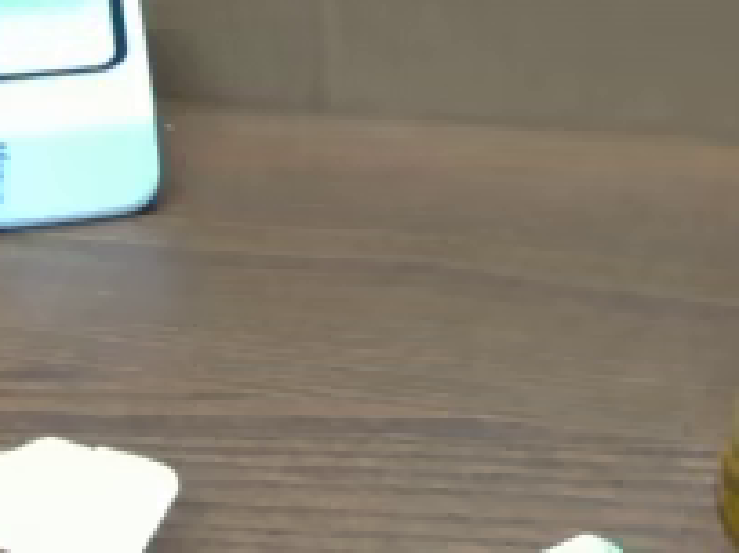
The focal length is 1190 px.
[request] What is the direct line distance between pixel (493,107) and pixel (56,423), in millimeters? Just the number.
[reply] 303
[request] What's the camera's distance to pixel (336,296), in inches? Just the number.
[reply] 19.2
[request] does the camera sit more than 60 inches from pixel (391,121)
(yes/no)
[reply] No.
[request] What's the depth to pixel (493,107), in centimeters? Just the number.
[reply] 62.6
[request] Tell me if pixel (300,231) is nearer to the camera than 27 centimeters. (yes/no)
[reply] No.
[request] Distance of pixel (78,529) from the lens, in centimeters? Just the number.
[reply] 32.5
